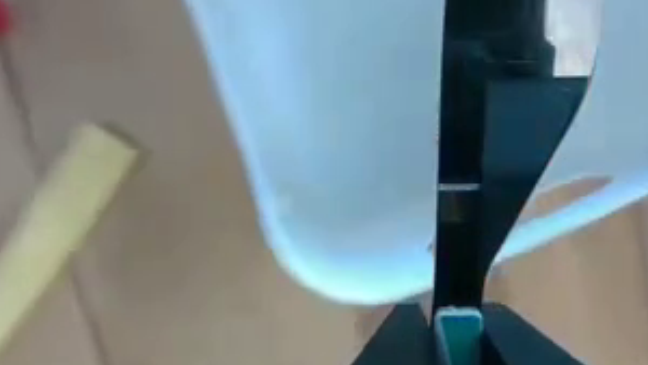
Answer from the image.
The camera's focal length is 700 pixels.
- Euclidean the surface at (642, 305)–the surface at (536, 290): 0.047 metres
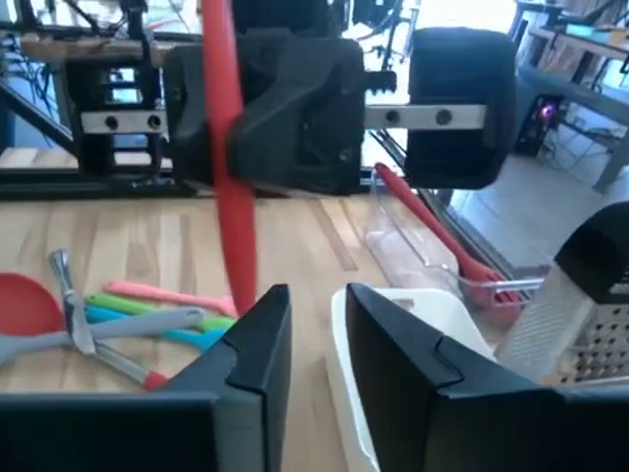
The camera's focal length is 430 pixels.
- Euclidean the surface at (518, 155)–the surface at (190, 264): 3.499 metres
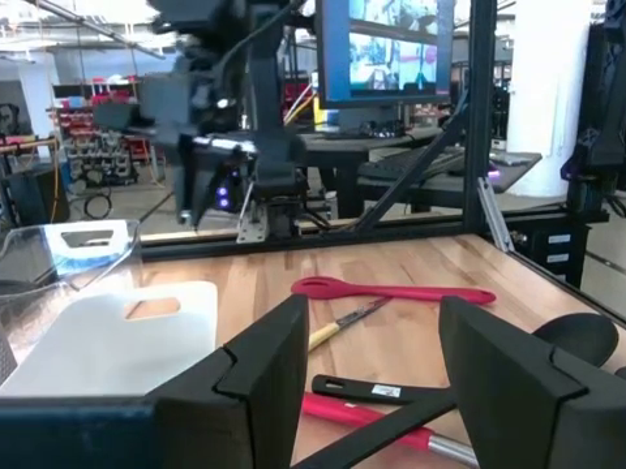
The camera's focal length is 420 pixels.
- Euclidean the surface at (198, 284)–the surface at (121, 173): 3.996 metres
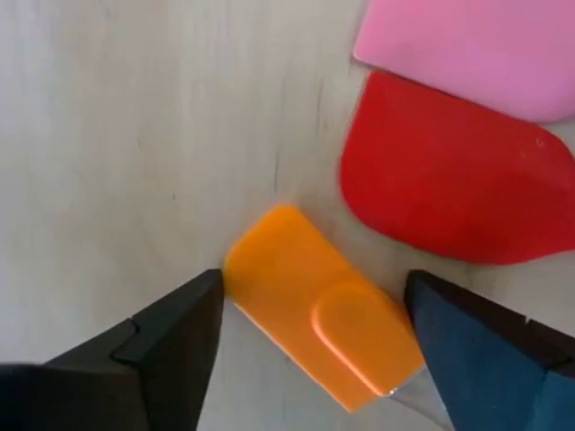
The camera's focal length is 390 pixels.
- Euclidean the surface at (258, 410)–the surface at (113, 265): 0.064 metres
